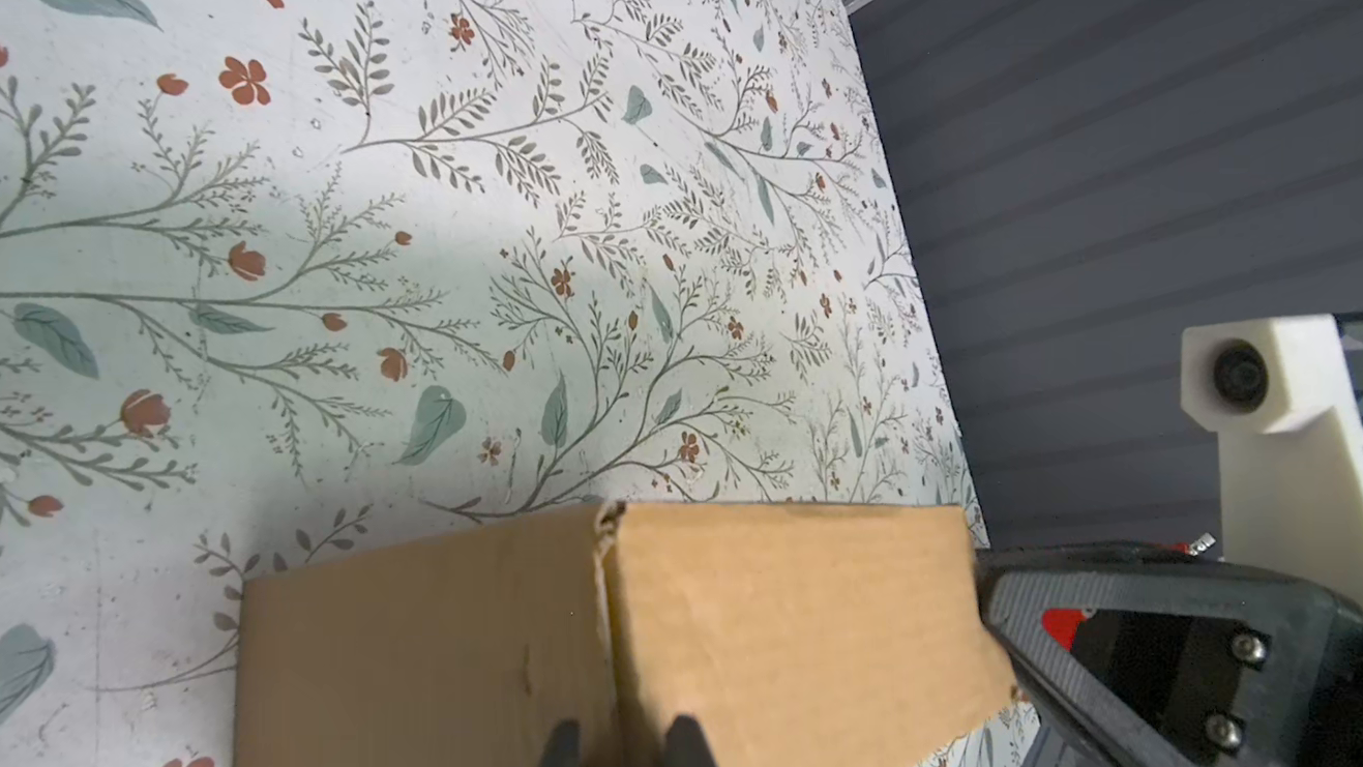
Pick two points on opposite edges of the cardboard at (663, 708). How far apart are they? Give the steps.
True span ≈ 19.8 cm
Edges: (237, 708), (1001, 708)
Apparent span = 1001 - 237 = 764 px
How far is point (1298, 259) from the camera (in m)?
0.559
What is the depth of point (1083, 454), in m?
0.663
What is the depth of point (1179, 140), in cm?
60.5
